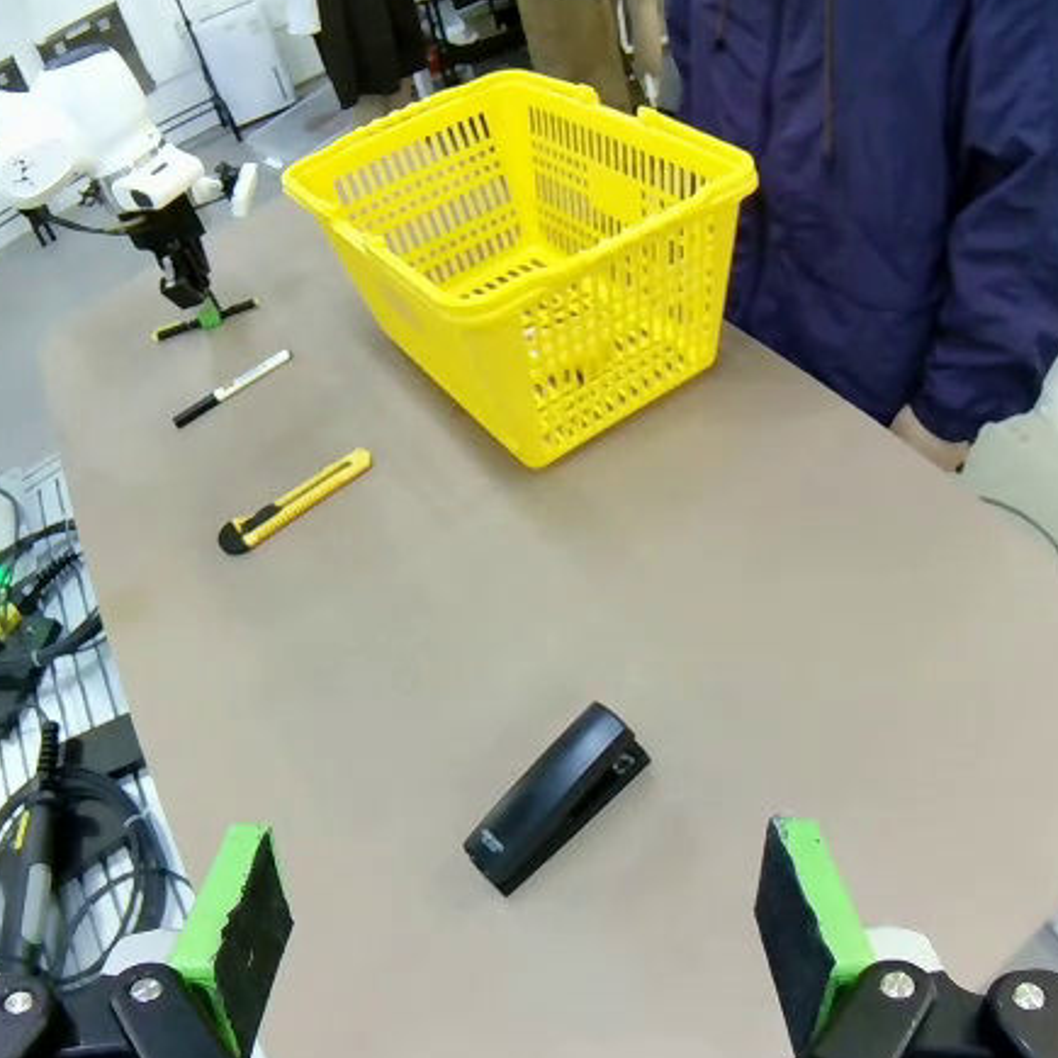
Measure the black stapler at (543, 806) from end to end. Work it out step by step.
Real size: about 11.2 cm
Edge pixels: (480, 867), (626, 728)
Apparent size = sqrt((626 - 480)^2 + (867 - 728)^2) = 202 px
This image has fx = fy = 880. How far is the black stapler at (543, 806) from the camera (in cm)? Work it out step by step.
Distance = focal length * real size / apparent size = 880 * 11.2 / 202 = 48.8 cm
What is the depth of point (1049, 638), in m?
0.499
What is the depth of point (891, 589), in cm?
54.9
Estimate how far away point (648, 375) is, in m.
0.665
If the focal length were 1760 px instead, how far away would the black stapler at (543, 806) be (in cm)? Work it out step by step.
Distance = focal length * real size / apparent size = 1760 * 11.2 / 202 = 97.6 cm
